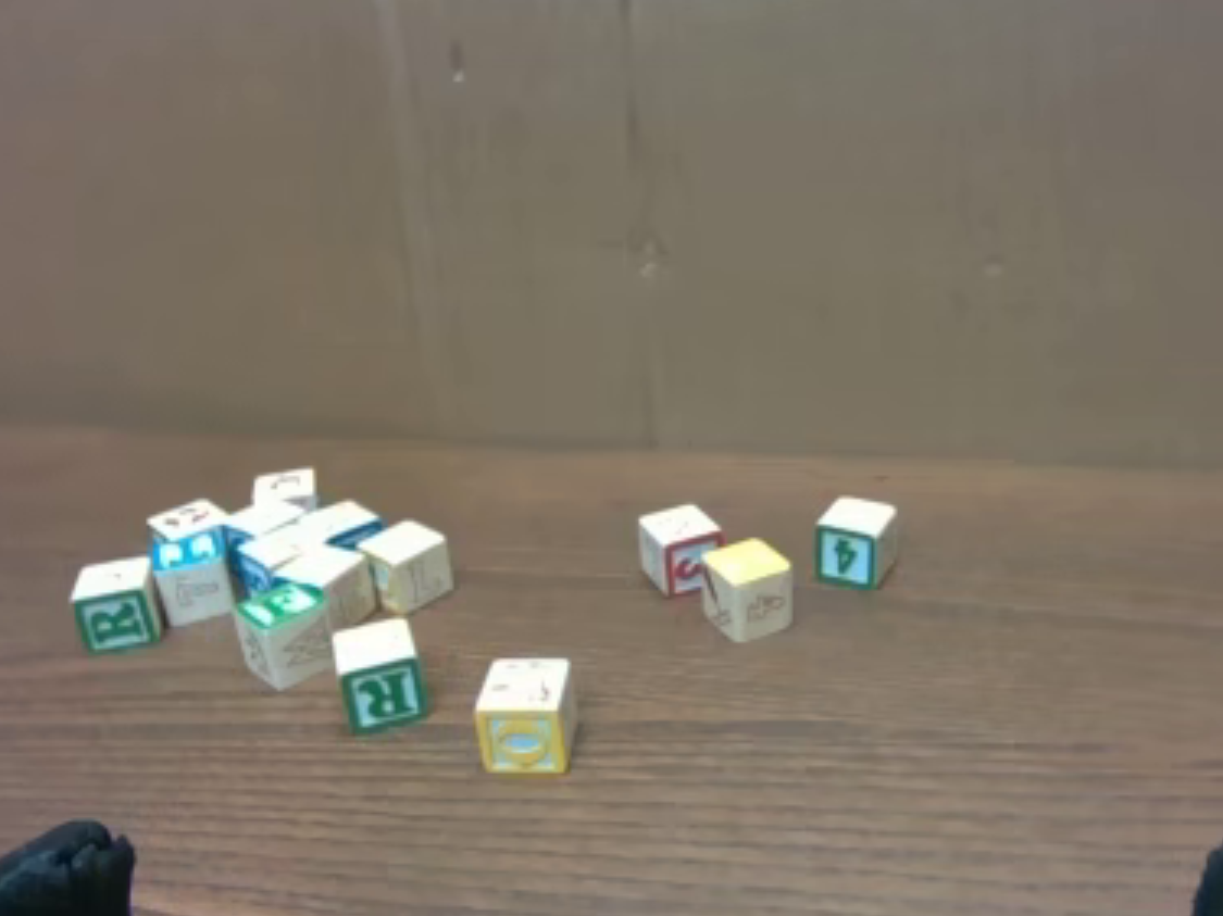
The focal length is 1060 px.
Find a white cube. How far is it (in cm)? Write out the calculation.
Position in the image: (409, 552)
Edge pixels: (398, 527), (423, 604)
Span in the image = sqrt((423 - 398)^2 + (604 - 527)^2) = 81 px
True span: about 3.8 cm
Depth = focal length * true span / span in the image = 1060 * 3.8 / 81 = 49.7 cm
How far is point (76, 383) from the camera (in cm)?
74.1
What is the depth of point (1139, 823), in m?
0.35
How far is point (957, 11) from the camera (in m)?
0.52
